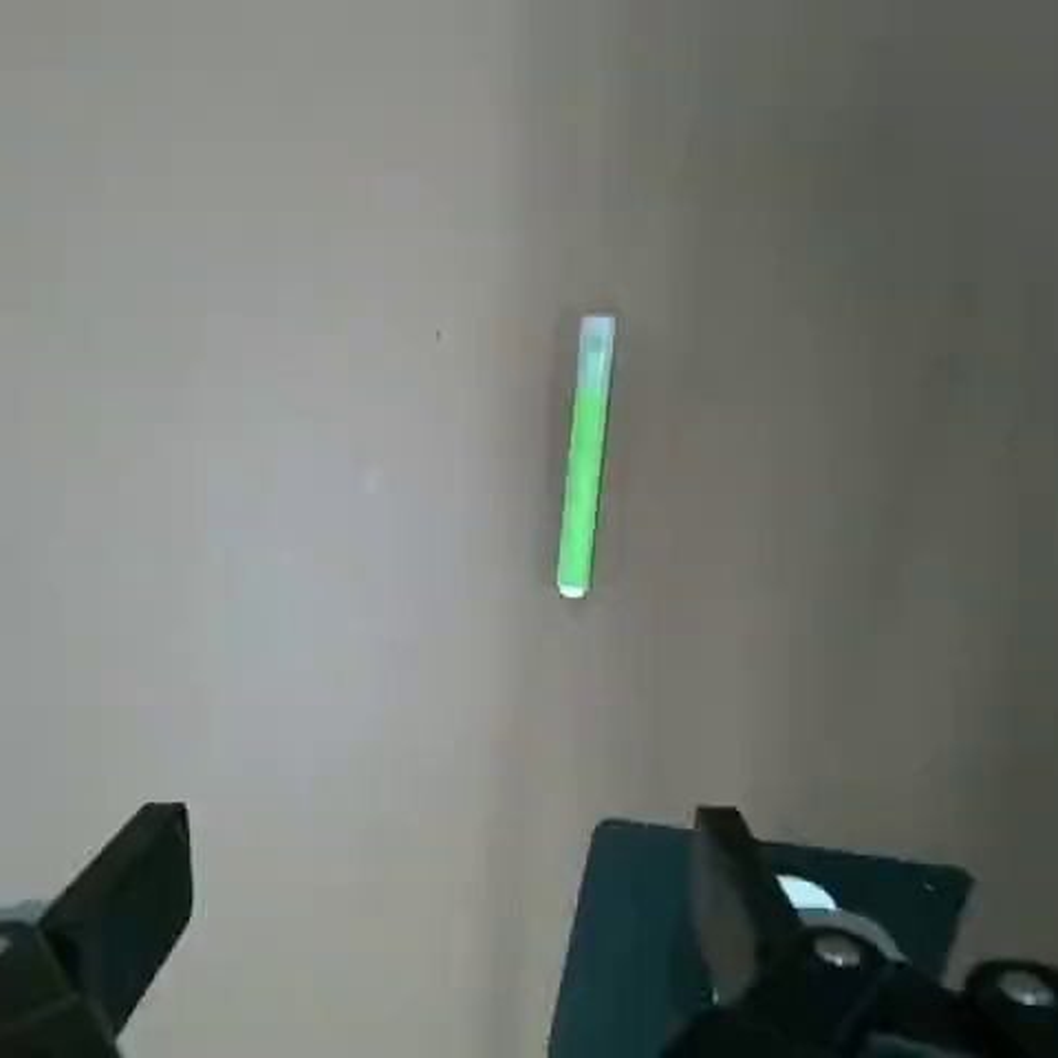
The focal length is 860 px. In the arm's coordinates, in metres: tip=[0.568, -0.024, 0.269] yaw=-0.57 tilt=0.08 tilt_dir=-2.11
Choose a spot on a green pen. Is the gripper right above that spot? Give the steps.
Green pen: pixel (587, 459)
Where the gripper would land: (484, 533)
Gap right in the image: about 0.049 m
Gap up in the image: about 0.036 m
Image right, in the arm's axes = (cos(yaw), sin(yaw)) = (cos(-0.57), sin(-0.57)) = (0.842, -0.540)
Image up, in the arm's axes = (-sin(yaw), cos(yaw)) = (0.540, 0.842)
Move = gap right * image right + gap up * image up = 0.049 * (0.842, -0.540) + 0.036 * (0.540, 0.842) = (0.061, 0.004) m
Goal = tip + move = (0.568, -0.024) + (0.061, 0.004) = (0.629, -0.020) m
Length of the move = sqrt(0.061^2 + 0.004^2) = 0.061 m
Lined up (within 0.02 m)? 0.061 >= 0.02, so no
